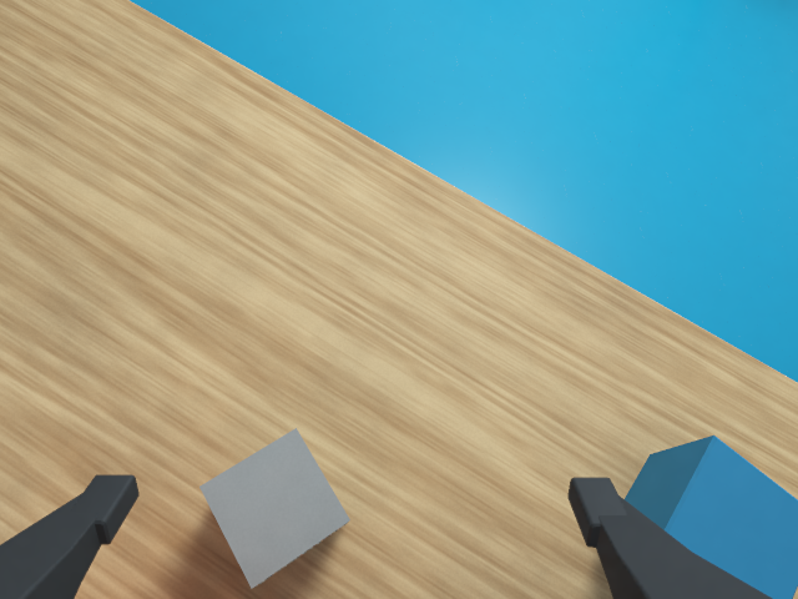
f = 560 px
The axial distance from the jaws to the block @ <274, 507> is 3.8 centimeters.
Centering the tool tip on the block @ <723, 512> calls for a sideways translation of 12.8 centimeters to the right.
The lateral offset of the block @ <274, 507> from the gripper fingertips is 3.1 centimeters to the left.
